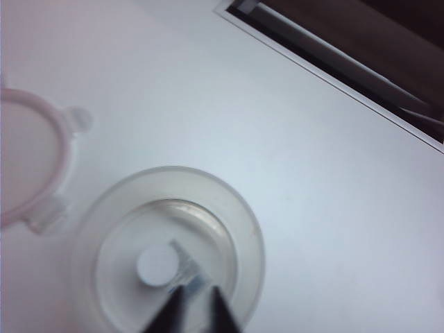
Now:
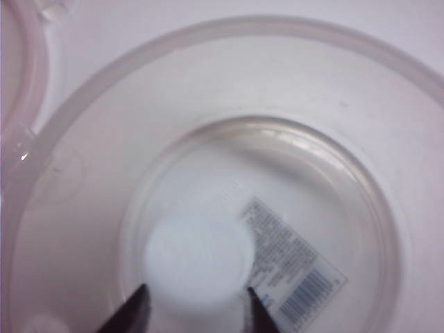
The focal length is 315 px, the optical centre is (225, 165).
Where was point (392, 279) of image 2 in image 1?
[232, 280]
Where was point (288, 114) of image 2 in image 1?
[194, 200]
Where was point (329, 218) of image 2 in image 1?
[207, 251]
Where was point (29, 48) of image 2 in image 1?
[62, 149]
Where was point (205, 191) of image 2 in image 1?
[149, 234]
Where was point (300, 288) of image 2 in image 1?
[190, 284]
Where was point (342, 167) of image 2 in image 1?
[216, 227]
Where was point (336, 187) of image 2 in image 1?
[212, 236]
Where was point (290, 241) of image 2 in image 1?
[188, 261]
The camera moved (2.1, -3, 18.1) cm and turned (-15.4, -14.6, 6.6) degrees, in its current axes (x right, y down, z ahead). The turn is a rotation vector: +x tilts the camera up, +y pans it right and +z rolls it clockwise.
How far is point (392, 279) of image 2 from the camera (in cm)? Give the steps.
Match in image 1: (232, 280)
Lens distortion: small
Without the rotation = (232, 280) rotated by (15.4, 14.6, -6.6) degrees = (320, 187)
Shift in y = 187 − 279 = -92 px
Pixels from centre = 187 − 165 = 22 px
Depth = (focal length × move down − pixels from centre × move ahead) / shift = (315 × (-3) − 22 × 18.1) / (-92) = (-945 − 398.2) / (-92) = -1343.2 / (-92) = 14.6 cm
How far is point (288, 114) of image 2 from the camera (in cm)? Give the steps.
Match in image 1: (194, 200)
Lens distortion: small
Without the rotation = (194, 200) rotated by (15.4, 14.6, -6.6) degrees = (274, 113)
Shift in x = 274 − 288 = -14 px
Pixels from centre = 274 − 225 = 49 px
Depth = (focal length × move right − pixels from centre × move ahead) / shift = (315 × 2.1 − 49 × 18.1) / (-14) = (661.5 − 886.9) / (-14) = -225.4 / (-14) = 16.1 cm
